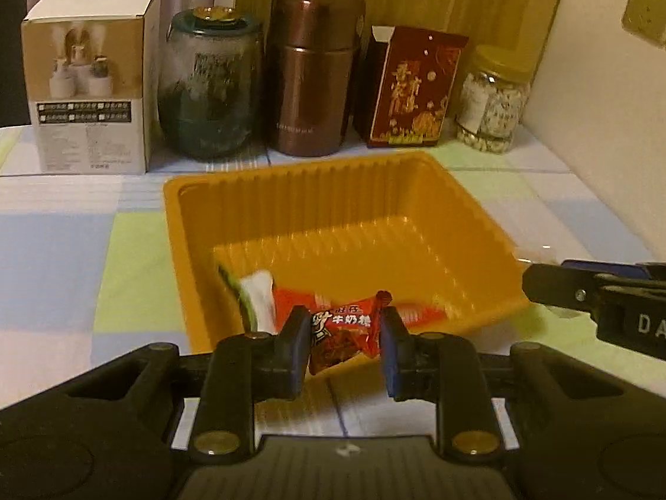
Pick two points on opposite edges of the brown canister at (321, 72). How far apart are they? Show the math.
Actual size ~ 10.8 cm
Edge pixels: (265, 65), (354, 77)
Size in the image = sqrt((354 - 265)**2 + (77 - 65)**2) = 90 px
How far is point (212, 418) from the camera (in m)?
0.067
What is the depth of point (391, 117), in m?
0.566
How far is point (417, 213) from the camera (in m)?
0.467
